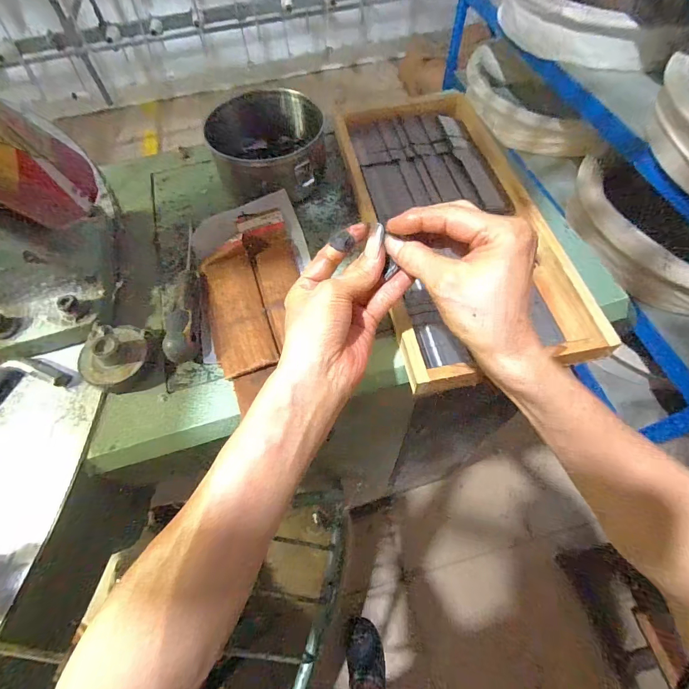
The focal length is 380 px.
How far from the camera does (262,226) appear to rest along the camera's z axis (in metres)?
0.434

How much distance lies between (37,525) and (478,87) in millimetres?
2042

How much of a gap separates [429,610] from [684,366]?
1.181 meters

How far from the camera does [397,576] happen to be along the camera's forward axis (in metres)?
1.397

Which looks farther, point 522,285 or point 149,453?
point 149,453

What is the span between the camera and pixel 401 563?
4.662 feet

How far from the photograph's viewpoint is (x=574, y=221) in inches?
54.69

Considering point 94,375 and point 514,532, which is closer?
point 94,375

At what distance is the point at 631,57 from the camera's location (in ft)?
4.267

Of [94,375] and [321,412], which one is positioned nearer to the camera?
[321,412]

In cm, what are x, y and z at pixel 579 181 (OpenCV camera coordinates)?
(83.8, -58.4, 134.5)

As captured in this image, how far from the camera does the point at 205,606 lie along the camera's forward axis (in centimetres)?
23.5

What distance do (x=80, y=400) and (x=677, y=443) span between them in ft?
5.390

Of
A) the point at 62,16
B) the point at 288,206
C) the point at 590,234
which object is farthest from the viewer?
the point at 62,16

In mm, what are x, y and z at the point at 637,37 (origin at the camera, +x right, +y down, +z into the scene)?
(989, -1036, 1272)

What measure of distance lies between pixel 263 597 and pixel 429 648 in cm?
60.3

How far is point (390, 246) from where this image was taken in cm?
29.2

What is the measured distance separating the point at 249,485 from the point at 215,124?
1.432 feet

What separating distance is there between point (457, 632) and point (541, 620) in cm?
28.9

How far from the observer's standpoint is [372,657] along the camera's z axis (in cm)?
125.2

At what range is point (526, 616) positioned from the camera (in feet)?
4.293

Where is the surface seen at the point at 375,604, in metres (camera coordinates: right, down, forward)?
(0.112, 0.925, 1.339)

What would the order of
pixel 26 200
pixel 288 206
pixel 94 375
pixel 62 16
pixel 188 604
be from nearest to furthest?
1. pixel 188 604
2. pixel 26 200
3. pixel 94 375
4. pixel 288 206
5. pixel 62 16
